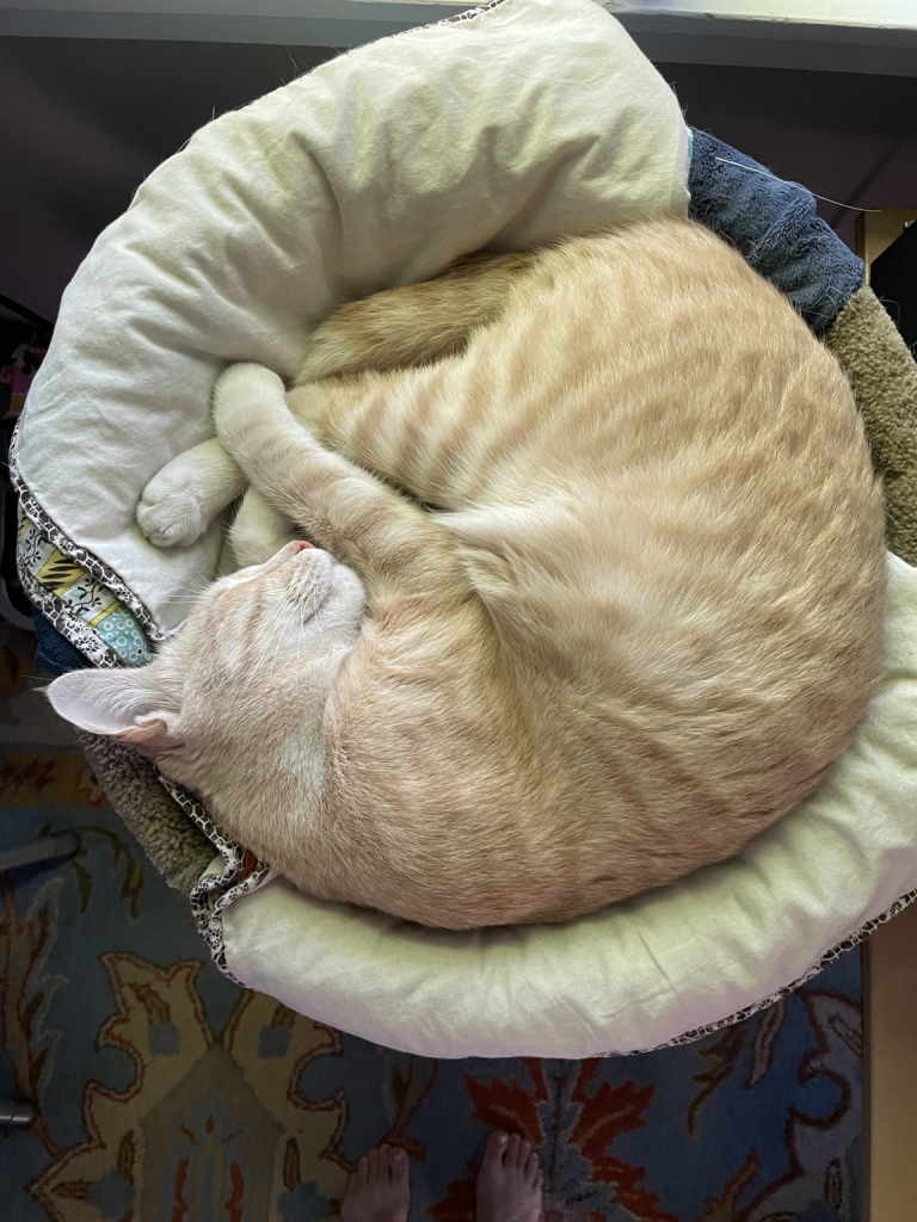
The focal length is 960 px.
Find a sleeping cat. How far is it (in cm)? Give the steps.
Position in the image: (519, 584)
Edge pixels: (177, 779), (850, 401)
Apparent span = √((850 − 177)² + (779 − 401)²) = 772 px
Actual span ≈ 37.0 cm
Distance = focal length × actual span / apparent span = 960 × 37.0 / 772 = 46.0 cm
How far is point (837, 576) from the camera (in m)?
0.433
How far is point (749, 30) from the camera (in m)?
0.523
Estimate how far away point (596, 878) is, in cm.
45.4
